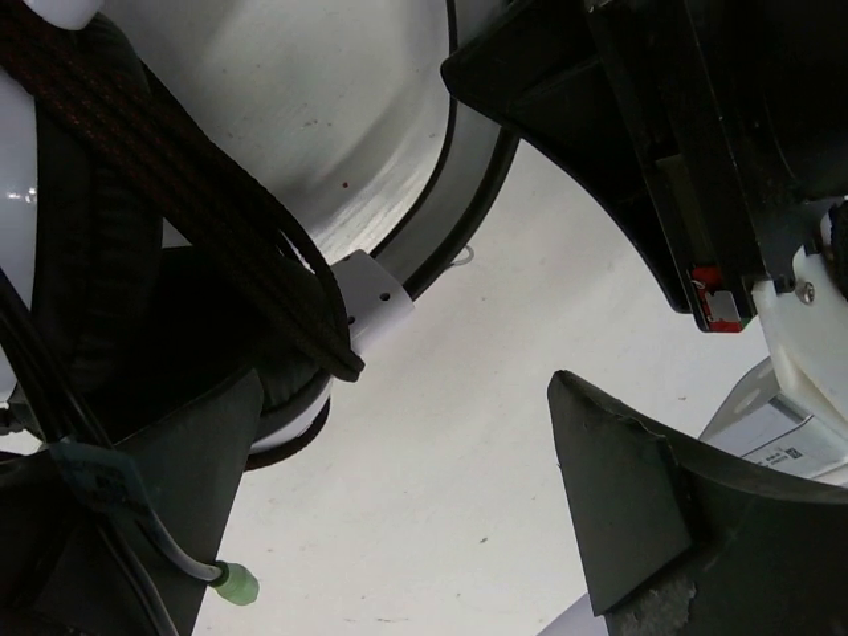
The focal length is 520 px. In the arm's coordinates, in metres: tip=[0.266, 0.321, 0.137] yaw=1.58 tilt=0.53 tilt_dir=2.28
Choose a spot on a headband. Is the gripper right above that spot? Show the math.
Headband: at (457, 212)
Where the gripper would land: (345, 295)
Offset right in the picture ≈ 0.049 m
Offset up in the picture ≈ 0.025 m
Picture right, in the arm's axes = (cos(yaw), sin(yaw)) = (cos(1.58), sin(1.58)) = (-0.009, 1.000)
Picture up, in the arm's axes = (-sin(yaw), cos(yaw)) = (-1.000, -0.009)
Move = offset right * picture right + offset up * picture up = 0.049 * (-0.009, 1.000) + 0.025 * (-1.000, -0.009) = (-0.025, 0.049) m
Goal = tip + move = (0.266, 0.321) + (-0.025, 0.049) = (0.241, 0.370) m
Length of the move = sqrt((-0.025)^2 + 0.049^2) = 0.055 m
Lined up (within 0.02 m)? 0.055 >= 0.02, so no
